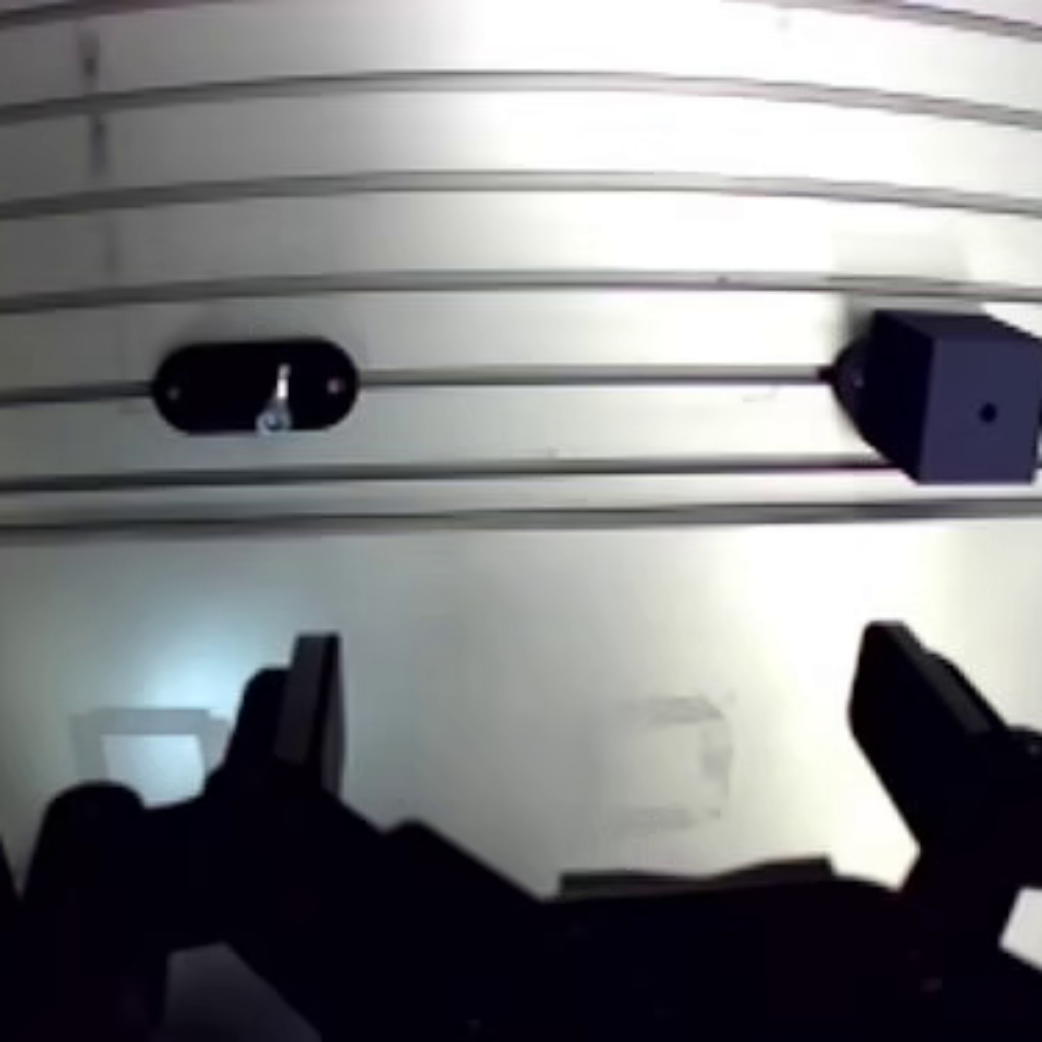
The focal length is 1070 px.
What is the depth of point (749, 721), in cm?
60.9
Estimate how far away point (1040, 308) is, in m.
0.521
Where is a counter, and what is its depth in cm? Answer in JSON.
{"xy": [494, 597], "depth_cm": 57.4}
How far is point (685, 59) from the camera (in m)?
0.474
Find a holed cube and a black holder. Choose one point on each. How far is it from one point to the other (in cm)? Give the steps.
Holed cube: pixel (949, 397), depth: about 46.9 cm
Black holder: pixel (206, 389), depth: about 52.2 cm
Gap in the image plane: about 36.4 cm
Depth gap = 52.2 - 46.9 = 5.3 cm
Total distance = sqrt(gap in the image plane^2 + depth gap^2) = sqrt(36.4^2 + 5.3^2) = 36.8 cm
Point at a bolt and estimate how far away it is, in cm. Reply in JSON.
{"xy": [275, 403], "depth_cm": 49.6}
